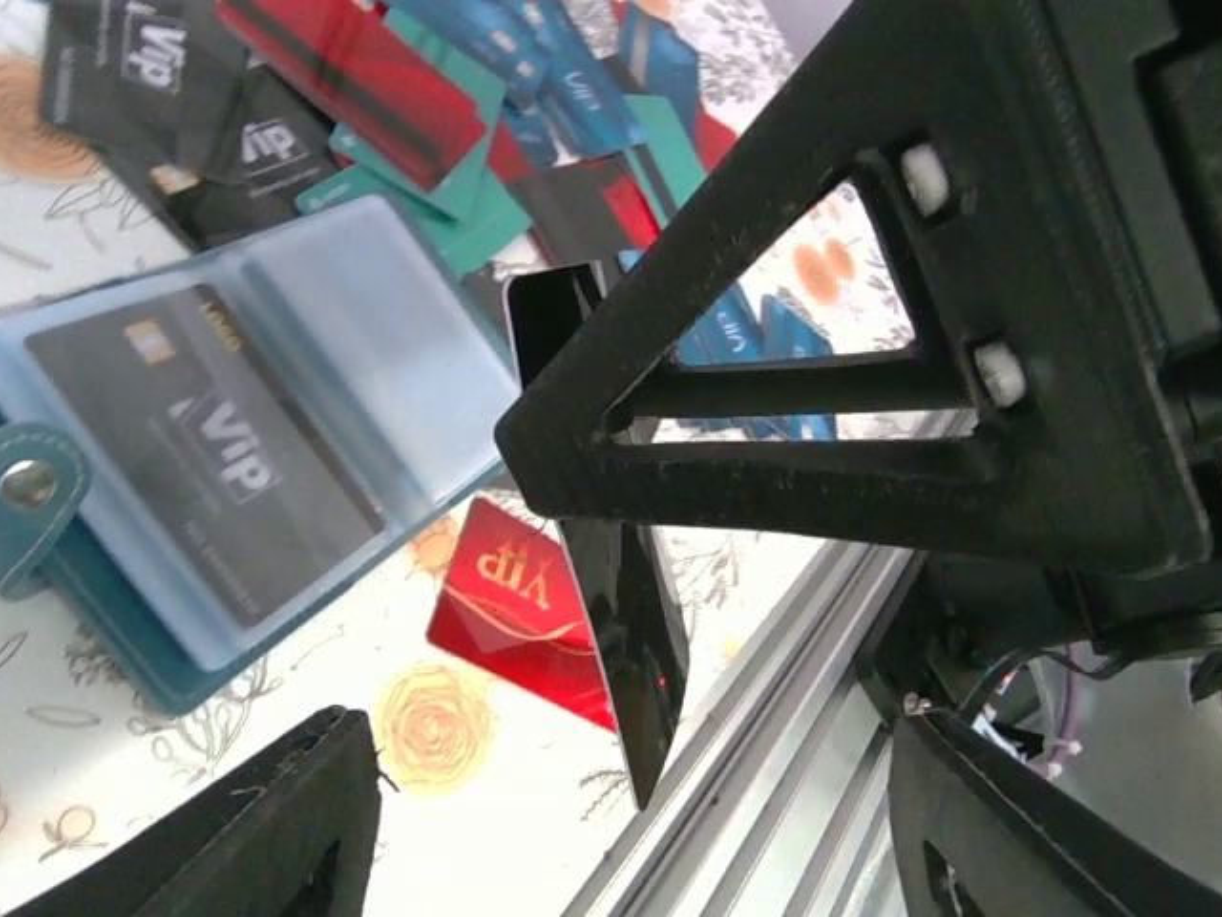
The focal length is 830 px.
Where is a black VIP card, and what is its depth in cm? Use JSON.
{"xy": [165, 381], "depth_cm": 20.9}
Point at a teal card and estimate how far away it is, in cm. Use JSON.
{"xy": [453, 195], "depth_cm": 30.9}
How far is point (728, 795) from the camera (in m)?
0.302
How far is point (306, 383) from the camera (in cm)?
23.9
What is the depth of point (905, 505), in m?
0.093
